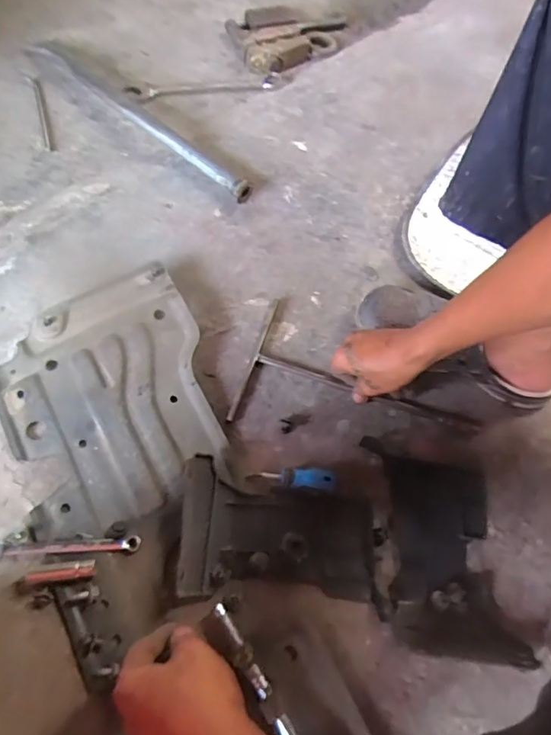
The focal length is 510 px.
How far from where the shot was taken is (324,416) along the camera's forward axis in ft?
2.075

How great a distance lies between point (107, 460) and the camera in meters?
0.579

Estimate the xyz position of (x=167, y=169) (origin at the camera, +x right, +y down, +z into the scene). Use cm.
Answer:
(-16.9, -30.9, 79.4)

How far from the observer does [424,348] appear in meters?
0.508

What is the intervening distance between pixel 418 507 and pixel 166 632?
1.022 feet

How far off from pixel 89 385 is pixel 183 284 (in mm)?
182

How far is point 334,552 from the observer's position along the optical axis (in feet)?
1.832

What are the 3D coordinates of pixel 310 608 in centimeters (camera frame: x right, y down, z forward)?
(3.6, 25.1, 53.1)

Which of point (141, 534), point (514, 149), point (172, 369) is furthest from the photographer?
point (172, 369)

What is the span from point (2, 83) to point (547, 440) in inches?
39.47

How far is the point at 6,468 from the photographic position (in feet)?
1.882

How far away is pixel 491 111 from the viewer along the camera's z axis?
1.534 ft

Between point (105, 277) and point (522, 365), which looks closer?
point (522, 365)

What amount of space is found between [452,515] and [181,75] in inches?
34.05

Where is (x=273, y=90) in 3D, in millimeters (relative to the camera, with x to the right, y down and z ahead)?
(-4, -501, 922)

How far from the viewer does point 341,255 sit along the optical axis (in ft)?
2.457

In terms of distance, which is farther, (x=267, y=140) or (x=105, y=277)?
(x=267, y=140)

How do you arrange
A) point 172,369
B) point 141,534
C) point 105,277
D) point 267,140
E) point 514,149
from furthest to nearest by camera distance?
point 267,140
point 105,277
point 172,369
point 141,534
point 514,149

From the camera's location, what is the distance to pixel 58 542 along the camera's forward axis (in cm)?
53.7

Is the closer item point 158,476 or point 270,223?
point 158,476

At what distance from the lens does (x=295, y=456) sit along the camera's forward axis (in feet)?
1.984

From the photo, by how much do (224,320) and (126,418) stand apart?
0.597 feet

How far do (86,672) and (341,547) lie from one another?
28.0 cm
